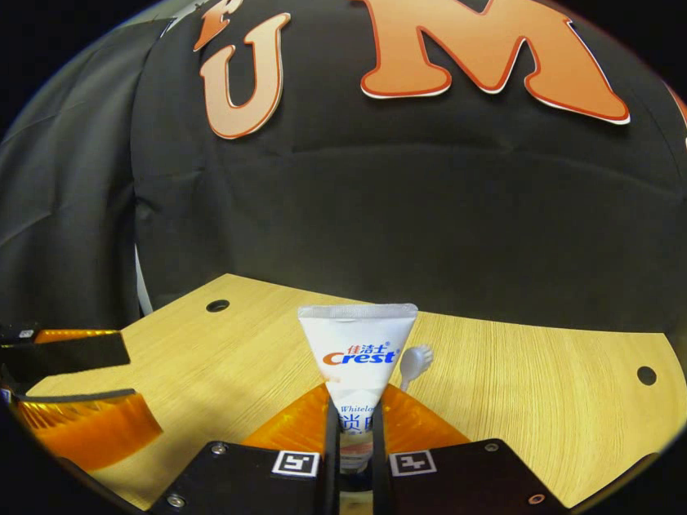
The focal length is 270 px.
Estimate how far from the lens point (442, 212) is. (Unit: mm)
Approx. 342 mm.
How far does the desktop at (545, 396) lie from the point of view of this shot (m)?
Approx. 0.214 m.
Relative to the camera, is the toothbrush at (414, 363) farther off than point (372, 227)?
No.
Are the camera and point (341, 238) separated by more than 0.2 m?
Yes.
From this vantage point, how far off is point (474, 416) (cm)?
Approx. 22.4 cm.
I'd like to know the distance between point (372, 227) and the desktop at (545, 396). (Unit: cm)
Approx. 39.0 cm.
